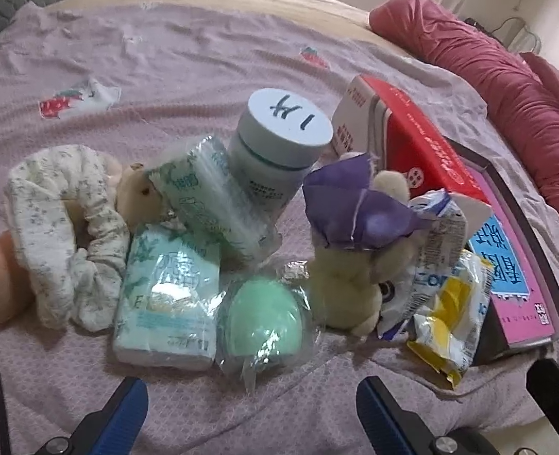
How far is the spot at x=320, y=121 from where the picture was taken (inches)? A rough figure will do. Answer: 7 in
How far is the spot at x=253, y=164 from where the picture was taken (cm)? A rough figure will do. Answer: 16 cm
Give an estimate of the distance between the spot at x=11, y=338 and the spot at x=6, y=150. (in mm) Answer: 174 mm
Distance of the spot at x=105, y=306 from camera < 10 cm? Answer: no
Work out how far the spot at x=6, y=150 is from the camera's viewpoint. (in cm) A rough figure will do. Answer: 19 cm
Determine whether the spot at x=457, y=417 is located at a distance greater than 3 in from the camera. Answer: yes
